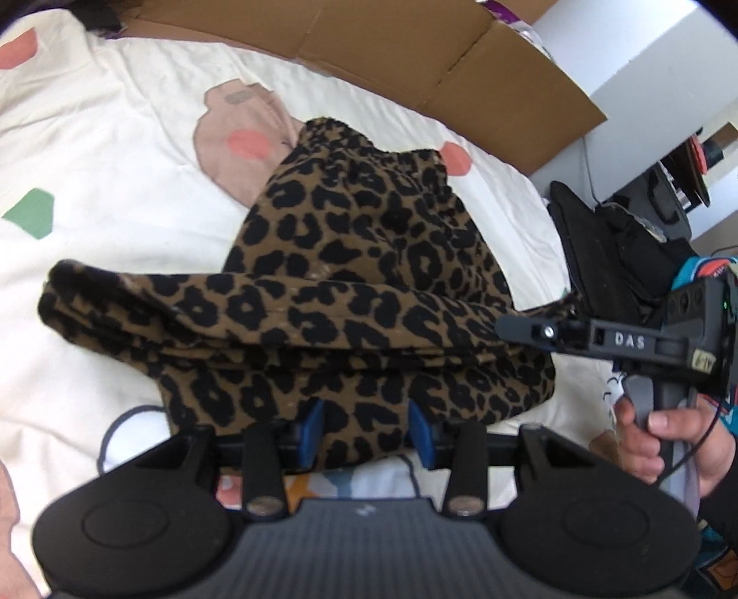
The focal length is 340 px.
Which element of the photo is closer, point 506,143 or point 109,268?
point 109,268

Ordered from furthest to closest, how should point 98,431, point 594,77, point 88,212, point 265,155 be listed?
point 594,77, point 265,155, point 88,212, point 98,431

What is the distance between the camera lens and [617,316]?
40.0cm

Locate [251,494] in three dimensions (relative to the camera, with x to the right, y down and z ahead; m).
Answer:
(-0.024, 0.036, 0.062)

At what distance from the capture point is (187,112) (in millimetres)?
226

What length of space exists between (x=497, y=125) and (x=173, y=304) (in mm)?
494

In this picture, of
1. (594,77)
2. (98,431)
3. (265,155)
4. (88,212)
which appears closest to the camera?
(98,431)

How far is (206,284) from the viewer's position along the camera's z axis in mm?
151

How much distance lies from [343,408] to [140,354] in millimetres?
104

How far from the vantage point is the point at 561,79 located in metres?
0.329

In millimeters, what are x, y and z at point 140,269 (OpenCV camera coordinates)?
(-125, -30, 160)

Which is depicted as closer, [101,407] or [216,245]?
[101,407]

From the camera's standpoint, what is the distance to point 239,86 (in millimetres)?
264

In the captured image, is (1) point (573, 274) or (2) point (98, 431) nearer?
(2) point (98, 431)

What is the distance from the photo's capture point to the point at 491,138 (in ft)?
1.448

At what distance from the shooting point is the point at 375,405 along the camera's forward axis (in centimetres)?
17.4

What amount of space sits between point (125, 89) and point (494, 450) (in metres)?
0.374

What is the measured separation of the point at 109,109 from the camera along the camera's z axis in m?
0.184

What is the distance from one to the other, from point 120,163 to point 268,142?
0.409 feet

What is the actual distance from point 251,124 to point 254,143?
1.11 inches

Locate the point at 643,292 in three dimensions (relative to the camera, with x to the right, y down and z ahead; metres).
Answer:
(0.532, -0.059, 0.487)

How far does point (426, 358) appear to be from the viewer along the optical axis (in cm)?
19.4

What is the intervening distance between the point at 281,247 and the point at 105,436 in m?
0.138
